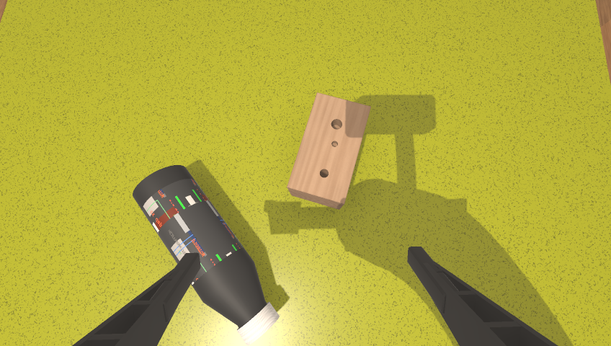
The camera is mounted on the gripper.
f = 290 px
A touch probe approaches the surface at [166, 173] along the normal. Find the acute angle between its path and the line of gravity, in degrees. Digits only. 35
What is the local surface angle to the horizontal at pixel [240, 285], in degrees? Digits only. 35
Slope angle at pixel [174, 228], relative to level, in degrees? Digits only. 10
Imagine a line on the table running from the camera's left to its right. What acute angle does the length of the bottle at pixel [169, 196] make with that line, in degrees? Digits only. 51
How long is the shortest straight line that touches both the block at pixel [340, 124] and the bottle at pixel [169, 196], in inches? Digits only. 2
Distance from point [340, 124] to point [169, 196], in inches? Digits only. 6
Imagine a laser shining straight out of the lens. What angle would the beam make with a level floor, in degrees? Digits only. 77
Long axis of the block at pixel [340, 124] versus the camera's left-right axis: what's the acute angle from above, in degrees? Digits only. 73
